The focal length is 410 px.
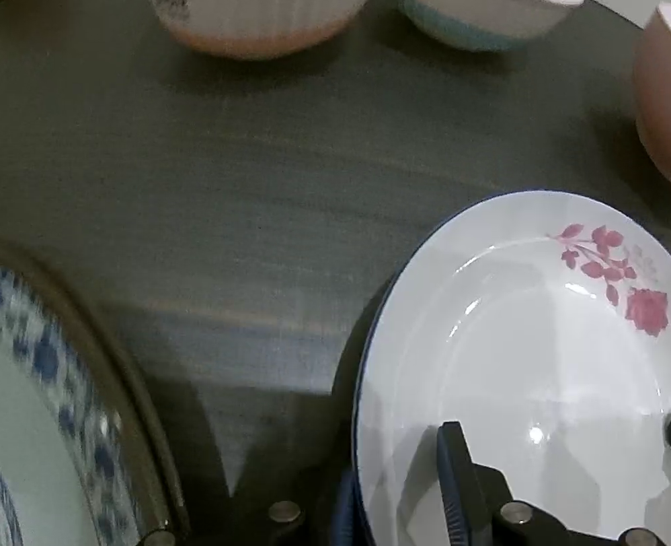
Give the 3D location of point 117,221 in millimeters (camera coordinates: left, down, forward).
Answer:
(74, -19, 126)

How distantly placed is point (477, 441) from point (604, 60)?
27.5 cm

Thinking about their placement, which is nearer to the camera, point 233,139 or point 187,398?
point 187,398

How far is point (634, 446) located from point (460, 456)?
0.279ft

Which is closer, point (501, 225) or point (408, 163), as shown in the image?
point (501, 225)

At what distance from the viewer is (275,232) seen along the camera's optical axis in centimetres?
13.1

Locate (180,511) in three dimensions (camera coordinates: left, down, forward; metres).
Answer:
(0.043, 0.060, 0.090)

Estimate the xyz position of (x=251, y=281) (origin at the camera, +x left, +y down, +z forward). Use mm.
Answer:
(25, 2, 123)

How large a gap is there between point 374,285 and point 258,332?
0.038 metres

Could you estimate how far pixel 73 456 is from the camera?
0.091 meters

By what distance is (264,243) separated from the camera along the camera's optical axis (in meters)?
0.129

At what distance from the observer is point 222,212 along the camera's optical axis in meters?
0.131

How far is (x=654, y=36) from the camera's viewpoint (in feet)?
0.453

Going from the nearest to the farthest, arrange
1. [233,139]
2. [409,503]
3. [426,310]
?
[409,503] → [426,310] → [233,139]

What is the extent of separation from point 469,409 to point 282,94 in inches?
5.30

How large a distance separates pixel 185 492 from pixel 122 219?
87mm

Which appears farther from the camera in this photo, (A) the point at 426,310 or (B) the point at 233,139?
(B) the point at 233,139

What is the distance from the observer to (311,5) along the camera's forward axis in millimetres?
126

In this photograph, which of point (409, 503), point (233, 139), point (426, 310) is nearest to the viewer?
point (409, 503)

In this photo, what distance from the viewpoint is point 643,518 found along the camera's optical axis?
102 millimetres

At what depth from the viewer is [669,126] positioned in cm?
14.7

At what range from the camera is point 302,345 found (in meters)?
0.117

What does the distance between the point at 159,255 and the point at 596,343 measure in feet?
0.498
